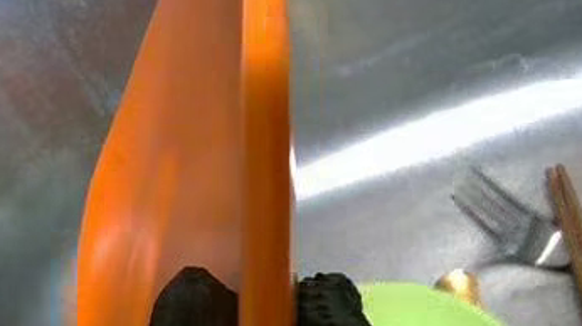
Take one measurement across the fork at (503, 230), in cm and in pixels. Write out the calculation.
Actual size ~ 5.7 cm
Edges: (452, 195), (560, 270)
Size in the image = sqrt((560 - 452)**2 + (270 - 195)**2) = 131 px
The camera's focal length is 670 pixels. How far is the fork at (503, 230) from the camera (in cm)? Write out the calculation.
Depth = focal length * actual size / size in the image = 670 * 5.7 / 131 = 29.2 cm
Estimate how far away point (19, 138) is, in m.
0.318
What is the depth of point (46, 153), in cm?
32.6
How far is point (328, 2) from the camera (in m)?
0.303
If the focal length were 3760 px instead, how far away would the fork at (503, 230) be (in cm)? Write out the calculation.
Depth = focal length * actual size / size in the image = 3760 * 5.7 / 131 = 163.6 cm
